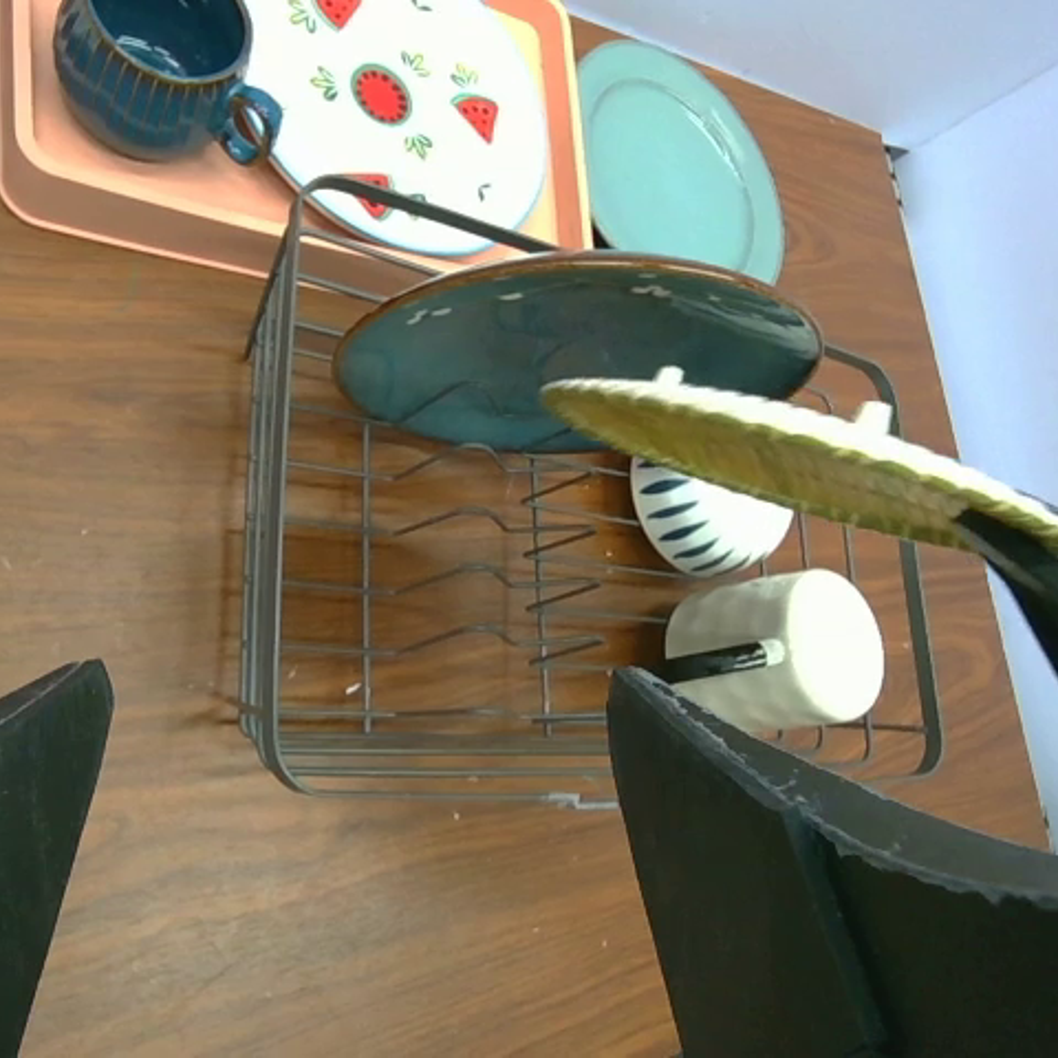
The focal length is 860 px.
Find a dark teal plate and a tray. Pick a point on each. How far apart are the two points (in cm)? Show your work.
Dark teal plate: pixel (448, 362), depth ~ 37.4 cm
Tray: pixel (203, 210), depth ~ 40.5 cm
Offset across the image ~ 13.8 cm
Depth offset = 40.5 - 37.4 = 3.1 cm
Total distance = sqrt(offset across the image**2 + depth offset**2) = sqrt(13.8**2 + 3.1**2) = 14.1 cm
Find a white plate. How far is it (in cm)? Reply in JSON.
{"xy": [411, 98], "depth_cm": 49.7}
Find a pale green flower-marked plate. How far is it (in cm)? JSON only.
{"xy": [679, 175], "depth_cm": 63.8}
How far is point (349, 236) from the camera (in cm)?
45.4
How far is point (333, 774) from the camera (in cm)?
40.6
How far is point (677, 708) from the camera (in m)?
0.117
